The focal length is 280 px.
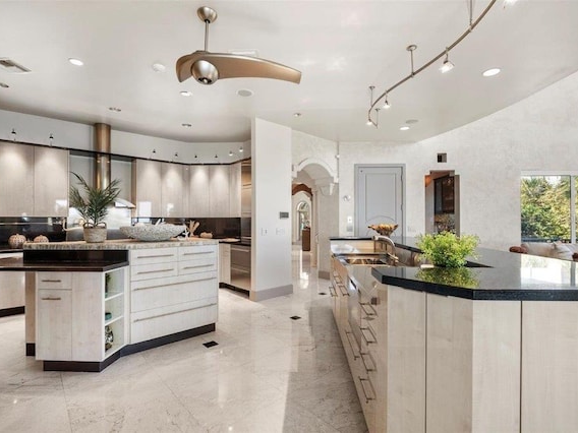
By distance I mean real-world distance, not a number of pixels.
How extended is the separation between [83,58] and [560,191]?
28.4ft

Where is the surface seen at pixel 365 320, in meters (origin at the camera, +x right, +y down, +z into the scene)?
(0.49, 0.67, 1.78)

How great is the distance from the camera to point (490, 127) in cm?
600

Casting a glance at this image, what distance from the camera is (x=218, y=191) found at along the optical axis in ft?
19.1

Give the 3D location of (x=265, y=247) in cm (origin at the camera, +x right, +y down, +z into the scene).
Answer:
(-39, 51, 470)

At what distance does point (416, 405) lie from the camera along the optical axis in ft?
4.31

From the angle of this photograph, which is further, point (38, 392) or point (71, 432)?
point (38, 392)

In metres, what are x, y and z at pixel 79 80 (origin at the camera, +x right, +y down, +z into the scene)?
(-2.45, -1.60, 3.43)

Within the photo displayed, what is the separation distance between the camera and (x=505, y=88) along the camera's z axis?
344 cm

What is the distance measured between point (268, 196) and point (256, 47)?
245cm

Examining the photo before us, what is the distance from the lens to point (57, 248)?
2761 mm

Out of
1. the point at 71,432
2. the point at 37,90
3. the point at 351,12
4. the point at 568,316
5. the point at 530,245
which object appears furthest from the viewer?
the point at 530,245

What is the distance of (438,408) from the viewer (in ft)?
4.09

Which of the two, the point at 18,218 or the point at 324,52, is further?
the point at 18,218

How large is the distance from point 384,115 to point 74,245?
14.4 ft

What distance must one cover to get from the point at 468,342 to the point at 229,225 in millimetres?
5303

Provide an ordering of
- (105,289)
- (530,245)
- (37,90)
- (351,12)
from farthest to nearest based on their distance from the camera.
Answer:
1. (530,245)
2. (37,90)
3. (105,289)
4. (351,12)

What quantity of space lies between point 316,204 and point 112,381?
17.1ft

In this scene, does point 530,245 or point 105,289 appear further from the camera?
point 530,245

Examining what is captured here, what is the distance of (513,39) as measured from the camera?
7.99ft

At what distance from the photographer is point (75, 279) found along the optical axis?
2479mm

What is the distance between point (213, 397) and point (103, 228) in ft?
6.63

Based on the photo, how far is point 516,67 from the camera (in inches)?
115
